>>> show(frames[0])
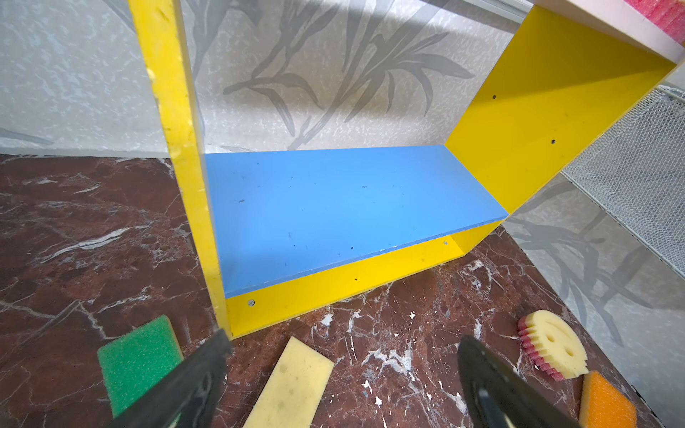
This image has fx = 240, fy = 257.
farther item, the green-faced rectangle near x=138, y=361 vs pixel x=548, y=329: pixel x=548, y=329
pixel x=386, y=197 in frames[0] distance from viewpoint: 38.6 cm
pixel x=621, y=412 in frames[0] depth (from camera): 40.4 cm
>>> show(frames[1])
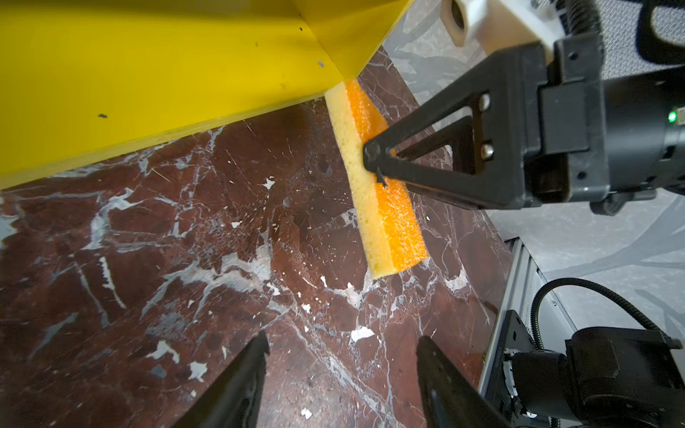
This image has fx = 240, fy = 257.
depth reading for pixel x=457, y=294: 33.3 cm
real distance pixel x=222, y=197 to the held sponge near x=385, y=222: 13.9 cm
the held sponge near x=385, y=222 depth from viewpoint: 13.6 cm
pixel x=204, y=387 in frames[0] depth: 8.1 cm
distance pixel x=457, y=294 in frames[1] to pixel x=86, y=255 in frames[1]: 37.4 cm
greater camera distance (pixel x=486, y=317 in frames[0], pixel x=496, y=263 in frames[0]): pixel x=496, y=263 in frames[0]
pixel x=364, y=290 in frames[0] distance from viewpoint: 43.0 cm
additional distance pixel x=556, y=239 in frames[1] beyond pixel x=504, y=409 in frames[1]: 22.3 cm
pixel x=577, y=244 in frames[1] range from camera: 48.7 cm
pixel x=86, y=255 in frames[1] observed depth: 14.0 cm
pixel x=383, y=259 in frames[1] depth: 13.3 cm
